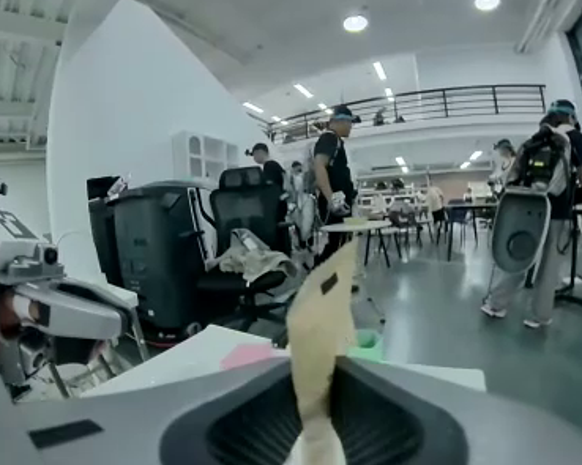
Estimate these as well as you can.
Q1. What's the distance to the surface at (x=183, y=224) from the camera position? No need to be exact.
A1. 151 centimetres

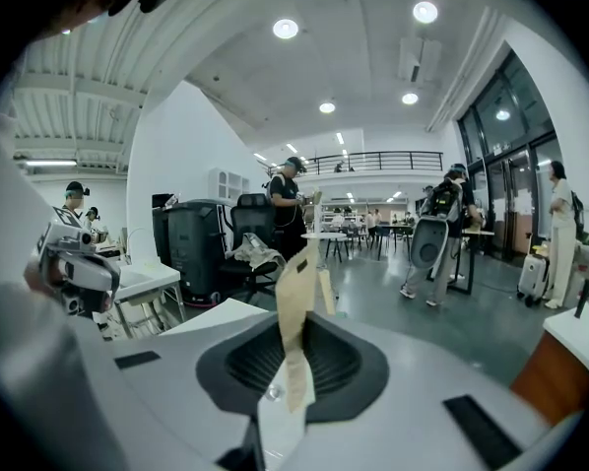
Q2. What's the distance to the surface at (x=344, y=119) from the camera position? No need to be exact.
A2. 504 centimetres

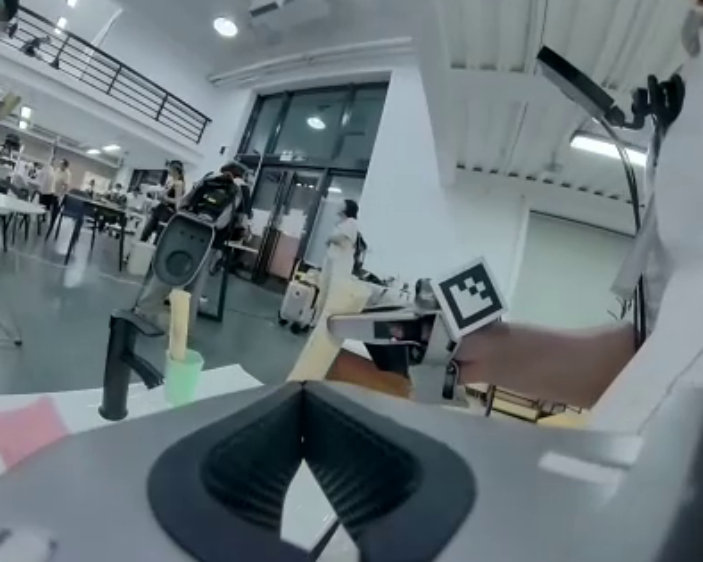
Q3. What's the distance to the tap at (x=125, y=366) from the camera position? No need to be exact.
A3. 31 centimetres

